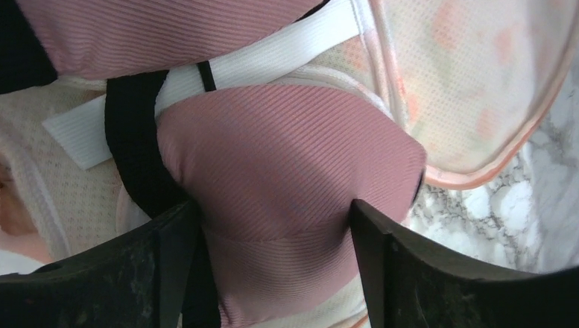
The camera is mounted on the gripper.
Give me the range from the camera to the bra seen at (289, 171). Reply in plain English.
In camera coordinates, the bra seen at (289, 171) has a depth of 130 millimeters.
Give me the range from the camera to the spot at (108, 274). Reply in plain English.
In camera coordinates, the spot at (108, 274) has a depth of 73 millimeters.
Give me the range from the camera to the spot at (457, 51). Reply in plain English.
In camera coordinates, the spot at (457, 51) has a depth of 196 millimeters.
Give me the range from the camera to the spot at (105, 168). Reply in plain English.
In camera coordinates, the spot at (105, 168) has a depth of 136 millimeters.
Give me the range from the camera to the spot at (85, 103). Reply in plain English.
In camera coordinates, the spot at (85, 103) has a depth of 119 millimeters.
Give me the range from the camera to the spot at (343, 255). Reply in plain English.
In camera coordinates, the spot at (343, 255) has a depth of 154 millimeters.
